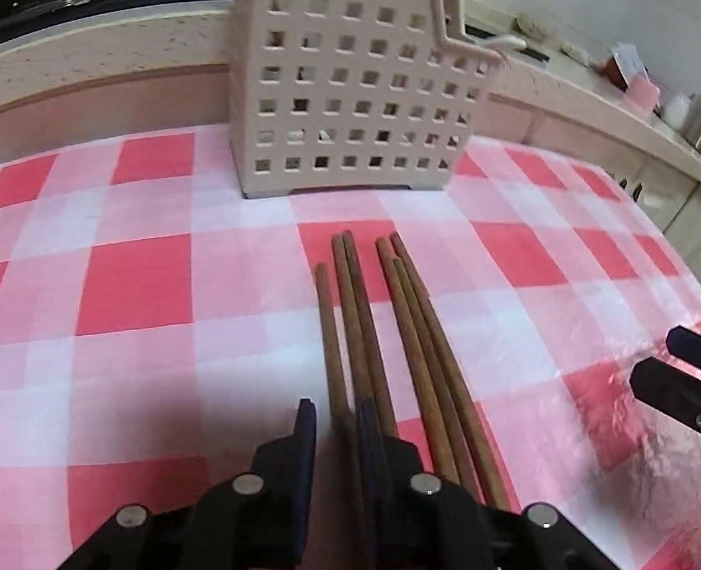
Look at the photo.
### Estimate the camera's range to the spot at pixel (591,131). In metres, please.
around 0.380 m

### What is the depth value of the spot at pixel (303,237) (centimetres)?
around 19.9 cm

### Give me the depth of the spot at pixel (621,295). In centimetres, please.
around 23.5 cm

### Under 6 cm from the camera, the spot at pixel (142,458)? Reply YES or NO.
NO

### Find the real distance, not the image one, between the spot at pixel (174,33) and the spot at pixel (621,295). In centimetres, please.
around 35.6 cm

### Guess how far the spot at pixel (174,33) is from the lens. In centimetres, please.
around 18.4 cm

